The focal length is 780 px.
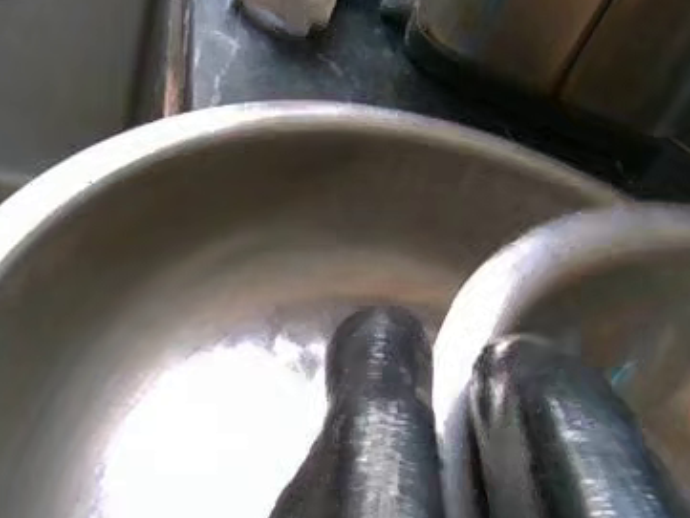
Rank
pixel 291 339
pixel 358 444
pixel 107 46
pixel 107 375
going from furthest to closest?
1. pixel 107 46
2. pixel 291 339
3. pixel 107 375
4. pixel 358 444

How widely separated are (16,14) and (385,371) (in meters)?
0.440

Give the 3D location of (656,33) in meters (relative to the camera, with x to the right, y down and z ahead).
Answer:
(0.109, -0.079, 0.274)

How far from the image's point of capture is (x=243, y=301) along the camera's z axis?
157mm

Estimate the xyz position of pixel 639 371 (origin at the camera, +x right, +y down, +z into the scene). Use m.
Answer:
(0.058, 0.022, 0.149)

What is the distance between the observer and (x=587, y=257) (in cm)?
12.8

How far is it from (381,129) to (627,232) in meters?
0.062

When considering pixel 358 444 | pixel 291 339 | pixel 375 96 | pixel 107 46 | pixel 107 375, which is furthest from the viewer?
pixel 107 46

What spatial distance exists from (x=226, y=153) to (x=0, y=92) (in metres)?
0.388

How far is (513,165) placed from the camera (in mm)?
184

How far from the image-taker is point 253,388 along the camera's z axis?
5.69 inches

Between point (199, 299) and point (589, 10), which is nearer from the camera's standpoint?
point (199, 299)

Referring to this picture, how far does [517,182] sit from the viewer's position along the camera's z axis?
0.606ft

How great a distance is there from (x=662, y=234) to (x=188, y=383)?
0.091 m

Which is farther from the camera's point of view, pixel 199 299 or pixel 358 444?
pixel 199 299

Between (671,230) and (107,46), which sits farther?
(107,46)

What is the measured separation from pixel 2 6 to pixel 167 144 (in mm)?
366

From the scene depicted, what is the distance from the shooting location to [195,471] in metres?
0.127

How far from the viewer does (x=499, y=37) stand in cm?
28.1

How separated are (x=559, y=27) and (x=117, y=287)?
0.203 metres

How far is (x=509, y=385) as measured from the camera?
0.264 feet

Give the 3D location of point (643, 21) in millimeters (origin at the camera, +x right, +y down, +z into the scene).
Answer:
(104, -82, 272)

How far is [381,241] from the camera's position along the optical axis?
0.596 ft
